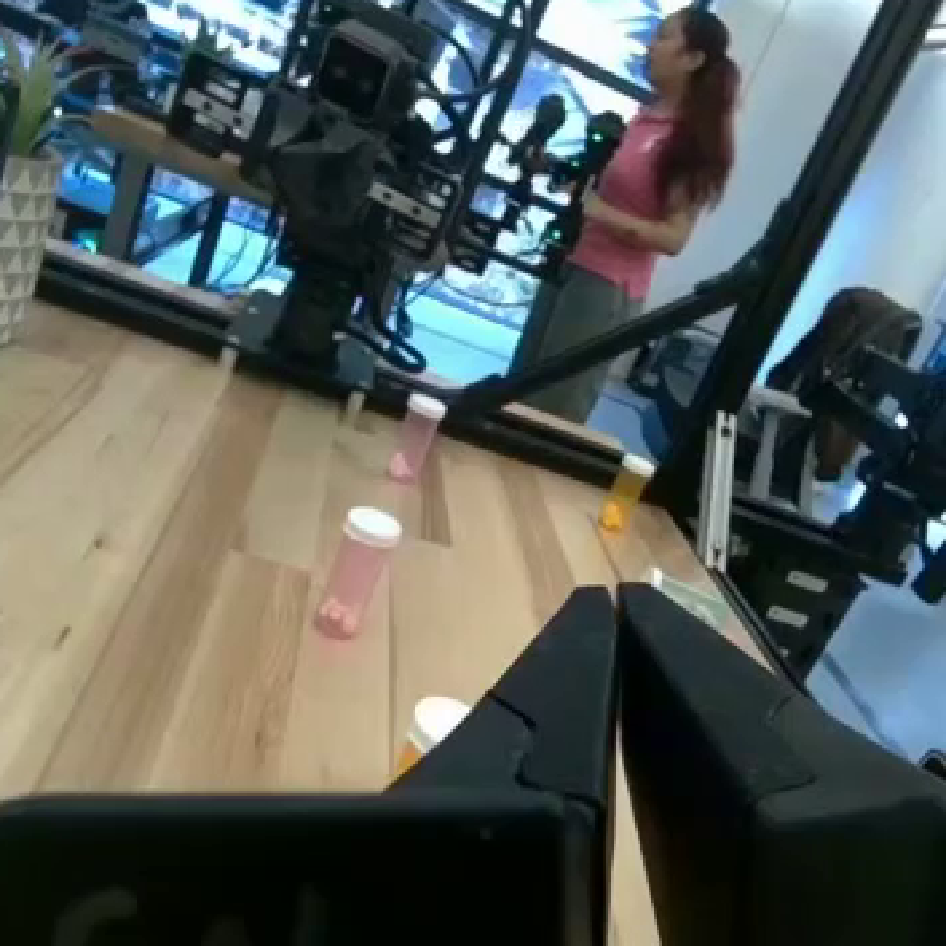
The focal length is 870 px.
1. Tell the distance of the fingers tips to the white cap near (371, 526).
31.1 cm, roughly.
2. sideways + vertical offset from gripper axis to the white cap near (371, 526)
It's 8.6 cm to the left and 10.8 cm down in the gripper's frame.
